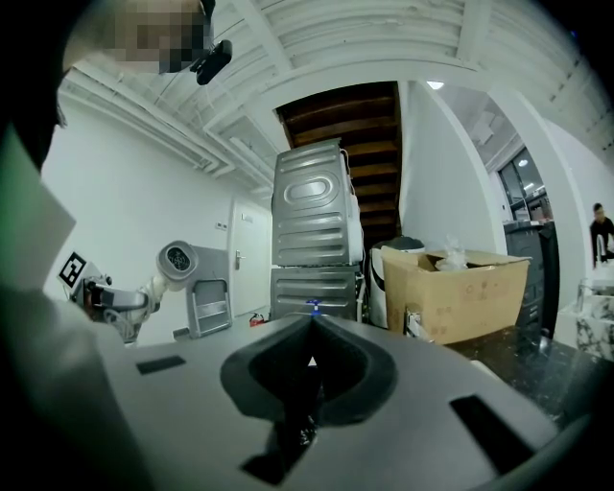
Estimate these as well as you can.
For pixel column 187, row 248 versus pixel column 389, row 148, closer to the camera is pixel column 187, row 248.
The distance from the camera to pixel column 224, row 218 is 6.9 ft.
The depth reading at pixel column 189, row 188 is 5.1 ft.
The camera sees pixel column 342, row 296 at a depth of 2.3 ft.
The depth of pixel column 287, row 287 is 2.7 ft.
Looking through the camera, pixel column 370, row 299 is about 4.3 ft away.
